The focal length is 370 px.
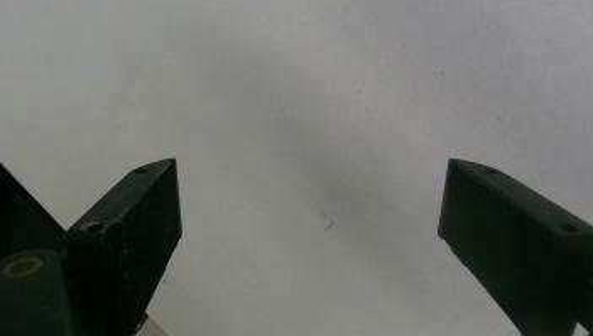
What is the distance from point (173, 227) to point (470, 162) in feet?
0.26

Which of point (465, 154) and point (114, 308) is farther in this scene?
point (465, 154)

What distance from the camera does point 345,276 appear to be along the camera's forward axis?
163 millimetres

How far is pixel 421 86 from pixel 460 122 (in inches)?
0.81

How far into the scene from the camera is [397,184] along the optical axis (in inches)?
6.06

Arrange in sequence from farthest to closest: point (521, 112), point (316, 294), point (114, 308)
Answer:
point (316, 294)
point (521, 112)
point (114, 308)

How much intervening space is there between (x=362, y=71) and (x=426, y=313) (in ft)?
0.35

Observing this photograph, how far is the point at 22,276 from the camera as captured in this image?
0.06 meters

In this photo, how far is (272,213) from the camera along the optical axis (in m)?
0.16

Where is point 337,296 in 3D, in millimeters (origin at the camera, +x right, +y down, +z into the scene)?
(18, 57, 165)

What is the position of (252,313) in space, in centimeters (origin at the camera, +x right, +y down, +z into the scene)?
(-2.1, 6.8, 17.2)

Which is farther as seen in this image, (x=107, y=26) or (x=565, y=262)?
(x=107, y=26)

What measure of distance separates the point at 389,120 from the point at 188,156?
0.09 meters

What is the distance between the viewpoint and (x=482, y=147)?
0.15m

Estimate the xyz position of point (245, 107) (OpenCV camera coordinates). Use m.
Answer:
(-0.022, -0.026, 0.158)

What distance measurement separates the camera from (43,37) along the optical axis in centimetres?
16.8

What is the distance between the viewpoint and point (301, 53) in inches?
5.96

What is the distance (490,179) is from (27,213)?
1.185 feet

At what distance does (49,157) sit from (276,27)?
129mm

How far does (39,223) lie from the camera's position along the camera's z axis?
0.31 m

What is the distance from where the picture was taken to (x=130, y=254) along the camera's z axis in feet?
0.23

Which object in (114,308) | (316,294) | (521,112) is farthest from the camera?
(316,294)

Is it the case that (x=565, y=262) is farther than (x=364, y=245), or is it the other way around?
(x=364, y=245)
